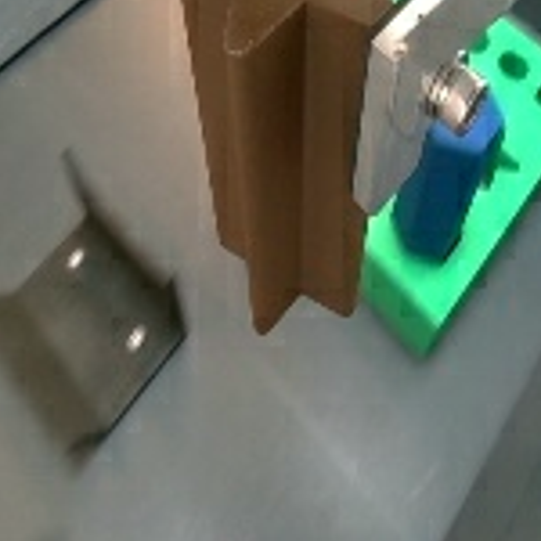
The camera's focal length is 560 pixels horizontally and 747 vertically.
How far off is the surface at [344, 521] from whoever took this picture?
The camera is 0.397 m from the surface at [344, 521].
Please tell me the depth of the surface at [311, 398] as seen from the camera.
That's 0.427 m.
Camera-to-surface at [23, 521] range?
Around 0.399 m.
